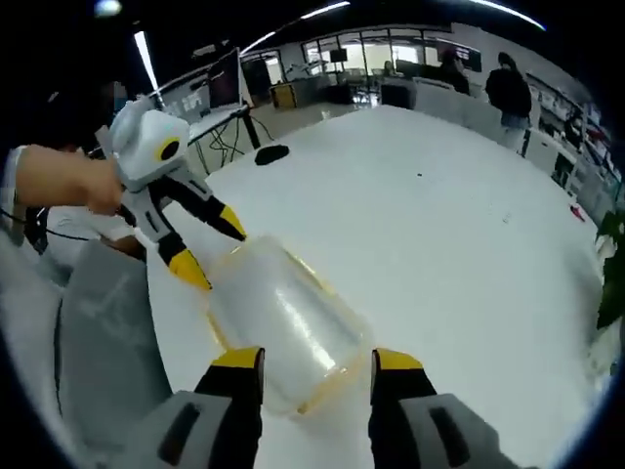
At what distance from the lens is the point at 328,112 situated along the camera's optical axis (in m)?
3.351

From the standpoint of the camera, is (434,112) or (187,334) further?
(434,112)

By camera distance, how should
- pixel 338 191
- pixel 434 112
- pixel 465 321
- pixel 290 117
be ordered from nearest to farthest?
pixel 465 321 < pixel 338 191 < pixel 434 112 < pixel 290 117

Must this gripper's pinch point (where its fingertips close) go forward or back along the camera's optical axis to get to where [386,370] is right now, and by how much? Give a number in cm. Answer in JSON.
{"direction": "back", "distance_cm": 4.8}

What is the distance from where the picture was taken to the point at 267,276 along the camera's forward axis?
11.29 inches

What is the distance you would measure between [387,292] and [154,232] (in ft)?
0.877

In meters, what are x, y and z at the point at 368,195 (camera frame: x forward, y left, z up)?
(0.363, -0.102, 0.097)

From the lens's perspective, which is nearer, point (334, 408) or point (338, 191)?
point (334, 408)

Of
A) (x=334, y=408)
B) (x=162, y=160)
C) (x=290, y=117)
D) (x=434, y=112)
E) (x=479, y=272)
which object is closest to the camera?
(x=162, y=160)

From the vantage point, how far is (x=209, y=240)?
36.0cm

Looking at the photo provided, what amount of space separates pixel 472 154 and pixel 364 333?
1.998 ft

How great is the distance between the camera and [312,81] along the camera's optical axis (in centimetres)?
357.9

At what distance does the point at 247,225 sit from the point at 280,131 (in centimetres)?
319.5

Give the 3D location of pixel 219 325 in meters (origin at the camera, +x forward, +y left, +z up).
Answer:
(0.246, 0.129, -0.106)

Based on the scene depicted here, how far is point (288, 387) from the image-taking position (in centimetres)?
18.7

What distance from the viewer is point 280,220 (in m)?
0.358

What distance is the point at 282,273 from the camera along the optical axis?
286 millimetres

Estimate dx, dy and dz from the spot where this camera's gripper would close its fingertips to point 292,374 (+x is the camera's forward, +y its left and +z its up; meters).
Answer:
(0.068, 0.035, -0.084)

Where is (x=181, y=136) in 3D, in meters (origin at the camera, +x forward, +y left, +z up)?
(0.144, 0.126, 0.107)

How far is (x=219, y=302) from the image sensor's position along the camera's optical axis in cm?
27.0

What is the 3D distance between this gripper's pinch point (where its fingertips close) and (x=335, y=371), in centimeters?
10.1

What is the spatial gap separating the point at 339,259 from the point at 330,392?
0.174m

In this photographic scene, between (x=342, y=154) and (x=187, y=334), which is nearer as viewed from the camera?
(x=187, y=334)

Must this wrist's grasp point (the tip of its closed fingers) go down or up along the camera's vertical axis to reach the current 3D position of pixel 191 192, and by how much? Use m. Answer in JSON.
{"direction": "up", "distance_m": 0.119}

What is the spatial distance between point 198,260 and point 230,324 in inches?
6.05

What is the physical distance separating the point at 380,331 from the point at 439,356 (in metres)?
0.080

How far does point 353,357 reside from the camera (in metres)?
0.200
